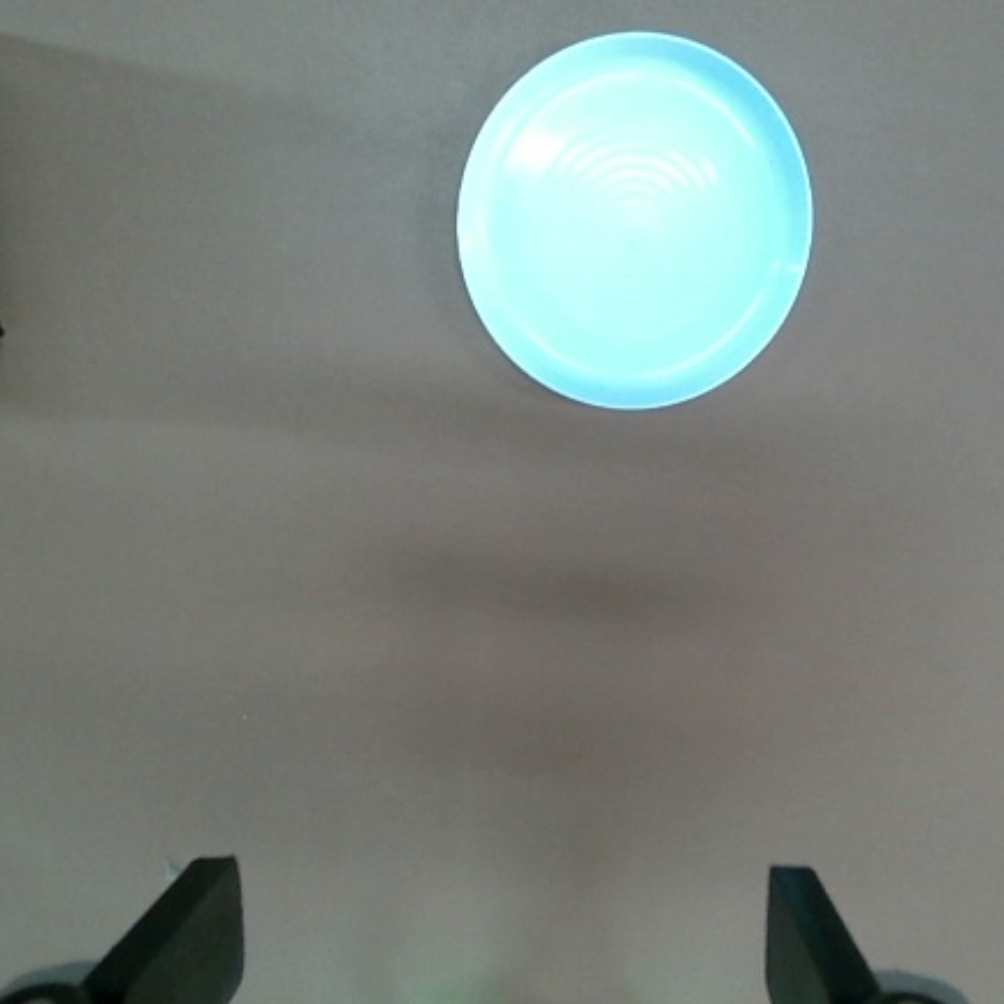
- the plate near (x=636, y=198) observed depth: 0.478 m
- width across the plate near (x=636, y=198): 0.188 m
